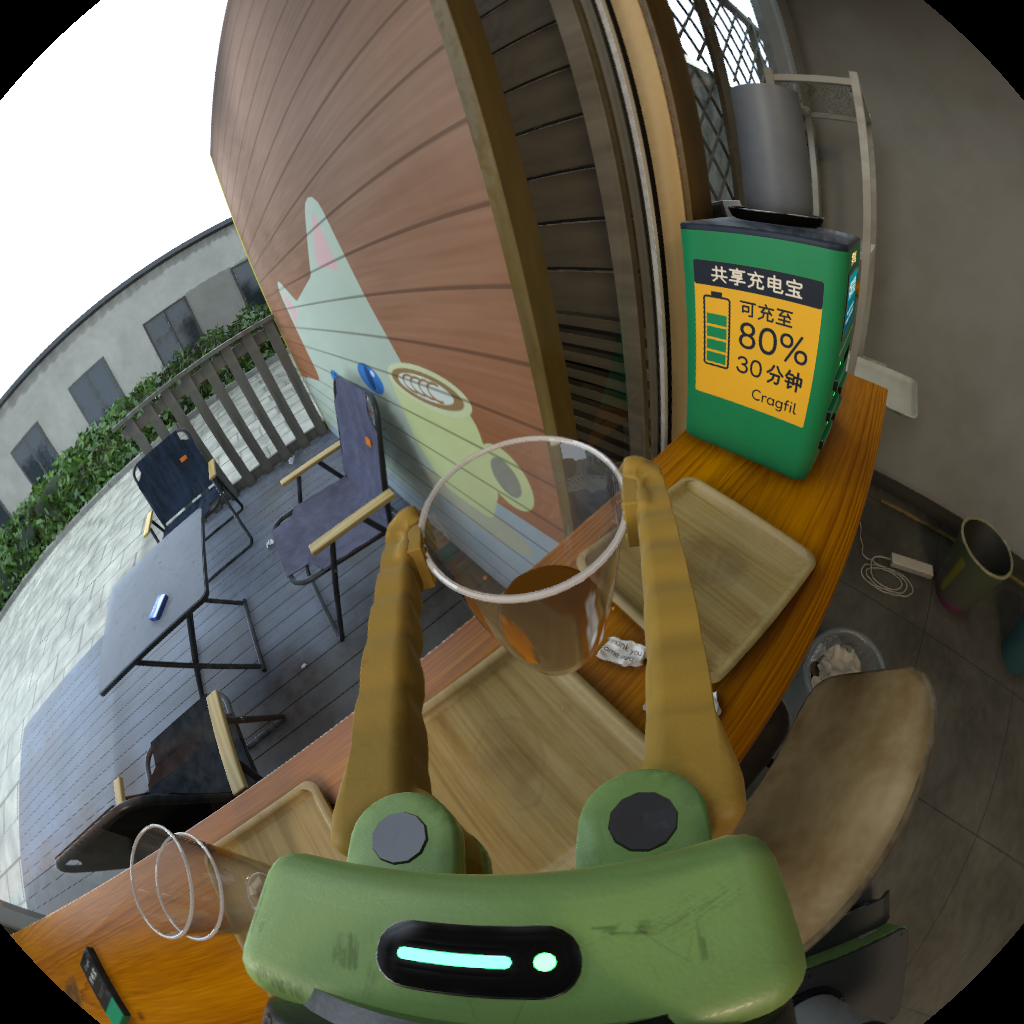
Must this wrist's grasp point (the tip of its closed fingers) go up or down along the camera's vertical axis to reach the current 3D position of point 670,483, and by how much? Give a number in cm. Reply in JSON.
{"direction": "up", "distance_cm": 3.5}

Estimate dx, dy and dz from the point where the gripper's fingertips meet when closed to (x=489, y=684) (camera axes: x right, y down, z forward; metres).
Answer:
(-0.026, 0.162, 0.169)

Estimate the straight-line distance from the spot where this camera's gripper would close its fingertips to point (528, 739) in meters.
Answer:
0.23

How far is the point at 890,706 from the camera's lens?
265 millimetres

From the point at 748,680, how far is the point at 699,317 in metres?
0.41

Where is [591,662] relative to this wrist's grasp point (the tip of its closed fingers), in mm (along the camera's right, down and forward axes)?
(68, 141, 170)

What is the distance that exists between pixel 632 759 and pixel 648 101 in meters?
0.71

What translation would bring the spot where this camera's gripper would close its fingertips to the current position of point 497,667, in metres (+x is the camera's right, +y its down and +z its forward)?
(-0.019, 0.148, 0.178)

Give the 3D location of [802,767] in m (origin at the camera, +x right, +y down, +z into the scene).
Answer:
(0.362, 0.319, 0.326)

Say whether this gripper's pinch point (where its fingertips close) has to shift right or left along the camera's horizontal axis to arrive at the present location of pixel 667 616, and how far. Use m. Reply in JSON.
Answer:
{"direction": "right", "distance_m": 0.028}

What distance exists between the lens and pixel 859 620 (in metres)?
1.02

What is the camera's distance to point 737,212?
1.180 feet

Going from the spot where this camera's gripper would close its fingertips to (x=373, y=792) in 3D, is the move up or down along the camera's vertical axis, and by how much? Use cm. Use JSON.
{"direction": "down", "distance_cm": 5.0}

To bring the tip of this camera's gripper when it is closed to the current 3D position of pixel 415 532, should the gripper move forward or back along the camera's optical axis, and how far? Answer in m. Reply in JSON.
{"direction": "back", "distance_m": 0.020}

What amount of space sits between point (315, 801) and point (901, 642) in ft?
5.68

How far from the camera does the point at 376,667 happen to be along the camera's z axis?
0.09 metres

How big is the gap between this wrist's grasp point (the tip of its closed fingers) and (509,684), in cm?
23.0

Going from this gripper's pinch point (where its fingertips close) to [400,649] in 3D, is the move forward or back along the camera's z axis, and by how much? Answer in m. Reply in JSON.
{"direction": "back", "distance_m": 0.083}

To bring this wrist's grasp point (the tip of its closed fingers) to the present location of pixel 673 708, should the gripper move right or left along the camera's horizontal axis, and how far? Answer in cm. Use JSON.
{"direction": "right", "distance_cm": 2.2}

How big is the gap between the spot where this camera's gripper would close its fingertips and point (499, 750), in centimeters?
23.8
